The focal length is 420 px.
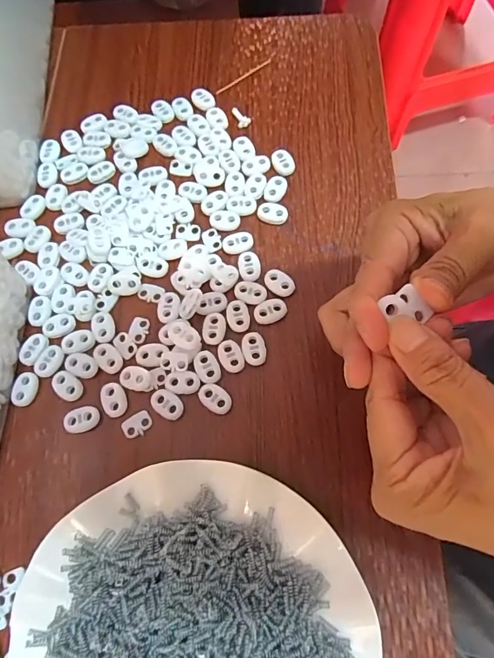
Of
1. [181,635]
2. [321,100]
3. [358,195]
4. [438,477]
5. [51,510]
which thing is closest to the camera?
[438,477]

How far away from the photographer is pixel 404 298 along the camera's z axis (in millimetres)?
188

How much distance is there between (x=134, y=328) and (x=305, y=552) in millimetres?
177

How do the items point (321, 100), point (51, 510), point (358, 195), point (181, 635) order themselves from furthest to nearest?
point (321, 100), point (358, 195), point (51, 510), point (181, 635)

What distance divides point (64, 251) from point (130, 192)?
67mm

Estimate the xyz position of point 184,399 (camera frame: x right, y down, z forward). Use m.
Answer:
(-0.041, 0.046, 0.274)

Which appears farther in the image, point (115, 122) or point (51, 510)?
point (115, 122)

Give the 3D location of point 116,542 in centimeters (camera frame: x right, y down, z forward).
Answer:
(-7.3, 11.9, 23.4)

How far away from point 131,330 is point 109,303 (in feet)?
0.093

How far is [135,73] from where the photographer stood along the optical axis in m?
0.369

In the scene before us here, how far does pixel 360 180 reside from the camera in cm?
32.5

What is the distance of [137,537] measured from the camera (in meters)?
0.234

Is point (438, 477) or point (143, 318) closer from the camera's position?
point (438, 477)

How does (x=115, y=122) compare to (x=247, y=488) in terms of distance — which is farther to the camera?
(x=115, y=122)

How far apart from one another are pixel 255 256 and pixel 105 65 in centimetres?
23.7

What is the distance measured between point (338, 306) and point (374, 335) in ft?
0.212

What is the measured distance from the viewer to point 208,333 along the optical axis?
28.6 centimetres

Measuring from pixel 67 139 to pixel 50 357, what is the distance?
0.185 meters

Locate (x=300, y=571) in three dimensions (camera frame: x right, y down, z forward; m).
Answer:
(0.029, 0.131, 0.226)

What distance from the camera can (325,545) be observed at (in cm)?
22.6

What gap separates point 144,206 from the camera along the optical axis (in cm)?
31.2

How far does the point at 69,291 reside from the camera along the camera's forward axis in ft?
0.989

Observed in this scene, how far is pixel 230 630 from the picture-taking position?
0.713 ft
